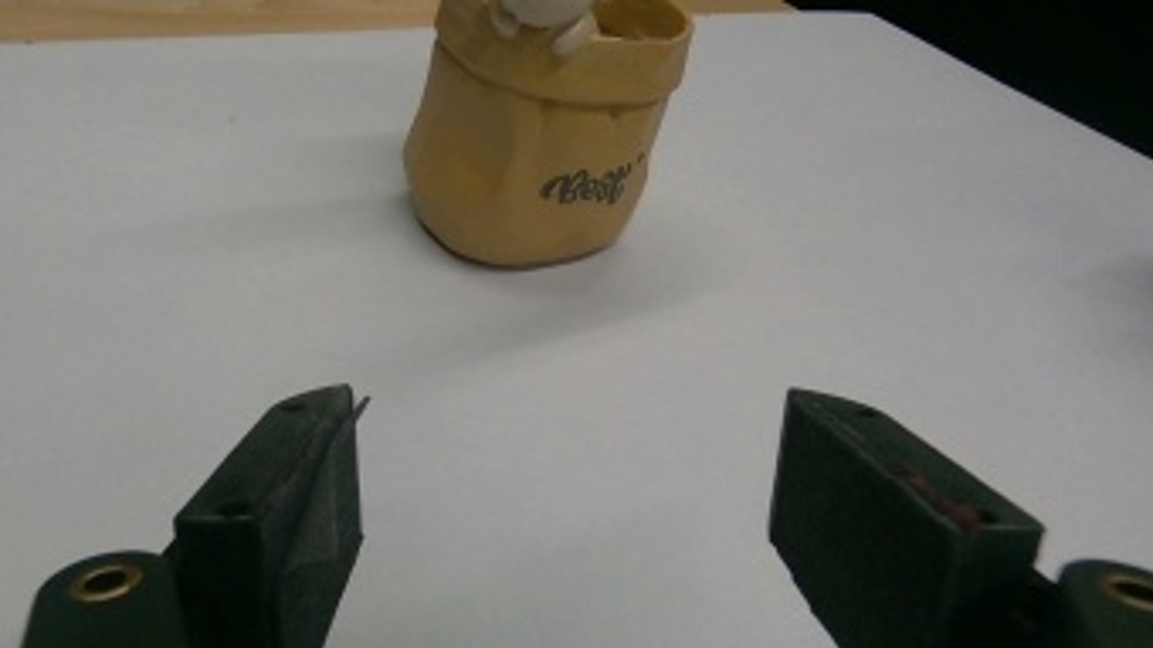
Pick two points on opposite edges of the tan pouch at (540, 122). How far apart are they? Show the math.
Actual size: about 7.4 cm
Edge pixels: (425, 95), (649, 149)
Size in pixels = sqrt((649 - 425)^2 + (149 - 95)^2) = 230 px
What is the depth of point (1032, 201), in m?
0.386
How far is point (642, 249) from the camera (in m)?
0.280
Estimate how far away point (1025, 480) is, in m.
0.230
